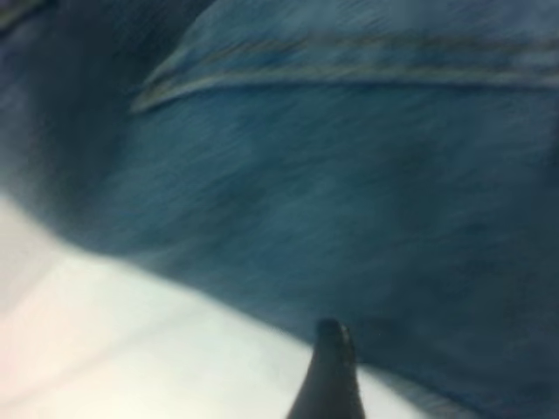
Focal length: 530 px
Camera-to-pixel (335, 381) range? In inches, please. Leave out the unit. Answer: 3.8
